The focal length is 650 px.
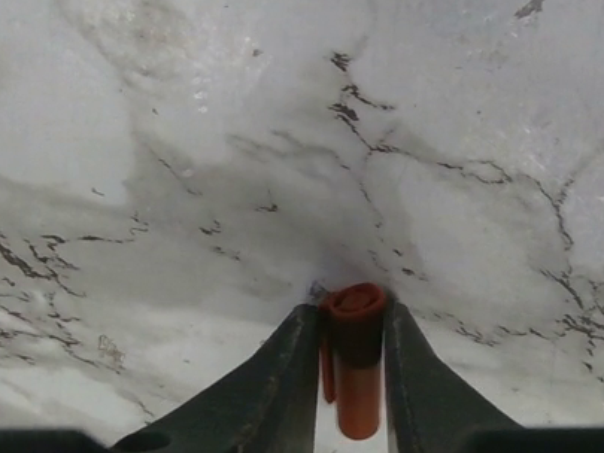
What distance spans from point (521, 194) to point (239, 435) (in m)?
0.082

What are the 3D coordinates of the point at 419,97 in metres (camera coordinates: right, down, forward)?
(0.023, -0.024, 0.121)

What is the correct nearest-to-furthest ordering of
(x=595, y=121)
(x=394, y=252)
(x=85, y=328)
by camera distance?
1. (x=595, y=121)
2. (x=394, y=252)
3. (x=85, y=328)

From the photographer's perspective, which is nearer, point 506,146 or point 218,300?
point 506,146

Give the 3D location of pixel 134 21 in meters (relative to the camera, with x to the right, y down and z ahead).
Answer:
(-0.029, -0.037, 0.120)

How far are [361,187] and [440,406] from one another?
5.9 cm

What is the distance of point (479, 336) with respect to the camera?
0.150 meters

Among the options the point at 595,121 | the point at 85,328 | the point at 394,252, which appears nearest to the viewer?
the point at 595,121

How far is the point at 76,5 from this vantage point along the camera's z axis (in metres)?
0.120

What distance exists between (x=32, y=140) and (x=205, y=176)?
0.034 meters

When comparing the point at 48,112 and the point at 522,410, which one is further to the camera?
the point at 522,410

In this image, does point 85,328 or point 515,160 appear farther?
point 85,328

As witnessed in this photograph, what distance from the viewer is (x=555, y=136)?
0.122 meters

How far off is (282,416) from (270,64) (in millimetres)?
66

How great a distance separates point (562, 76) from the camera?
0.381 ft

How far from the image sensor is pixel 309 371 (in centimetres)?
11.3

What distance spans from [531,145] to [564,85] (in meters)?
0.013

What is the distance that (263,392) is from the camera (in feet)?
0.297

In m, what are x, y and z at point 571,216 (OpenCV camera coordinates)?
(0.057, -0.002, 0.131)

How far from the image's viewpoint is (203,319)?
155 mm

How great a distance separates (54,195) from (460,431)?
0.102 metres

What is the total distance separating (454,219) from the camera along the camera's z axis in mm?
134

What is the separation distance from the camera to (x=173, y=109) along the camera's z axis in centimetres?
12.8
